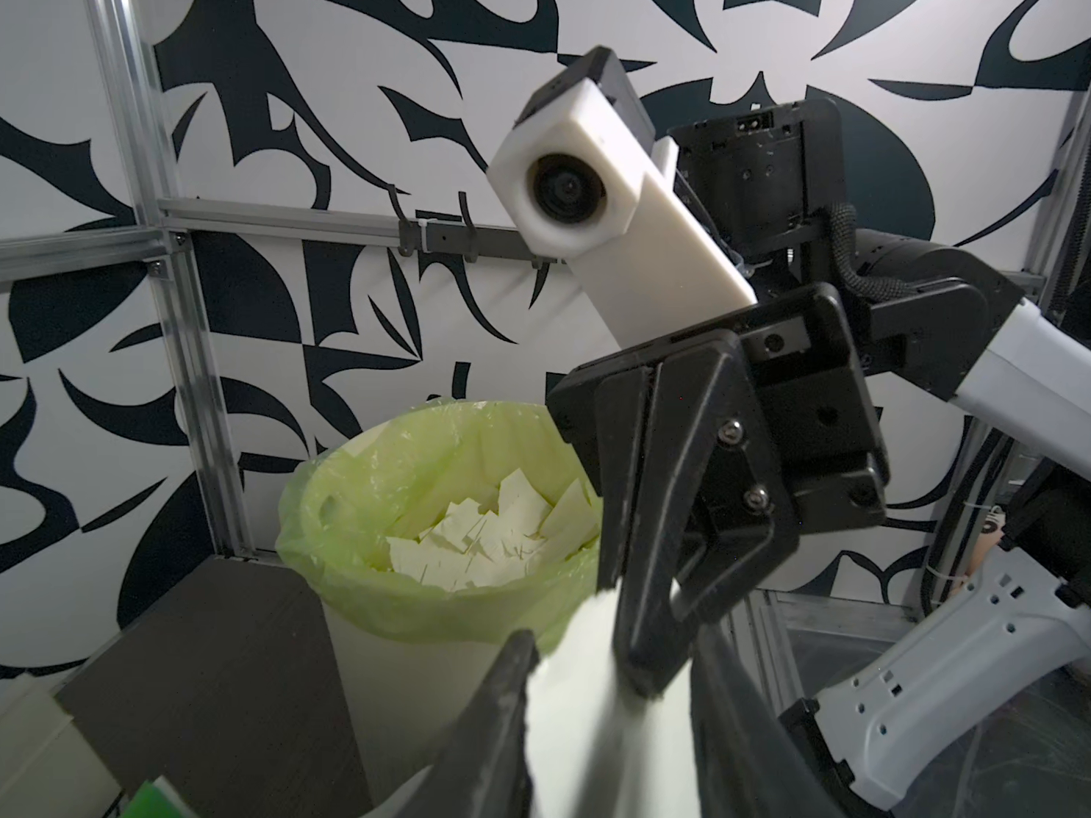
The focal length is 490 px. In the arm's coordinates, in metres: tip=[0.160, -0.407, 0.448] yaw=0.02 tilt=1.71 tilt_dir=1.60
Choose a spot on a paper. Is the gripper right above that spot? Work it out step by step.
Paper: pixel (581, 732)
Spot straight below the gripper: (607, 658)
Error right in the image: about -0.004 m
Error up in the image: about -0.010 m
Image right, in the arm's axes = (cos(yaw), sin(yaw)) = (cos(0.02), sin(0.02)) = (1.000, 0.020)
Image up, in the arm's axes = (-sin(yaw), cos(yaw)) = (-0.020, 1.000)
Move = error right * image right + error up * image up = -0.004 * (1.000, 0.020) + (-0.010) * (-0.020, 1.000) = (-0.004, -0.010) m
Target = tip + move = (0.160, -0.407) + (-0.004, -0.010) = (0.156, -0.417) m
Length of the move = sqrt((-0.004)^2 + (-0.010)^2) = 0.011 m
Lined up (within 0.02 m)? 0.011 < 0.02, so yes
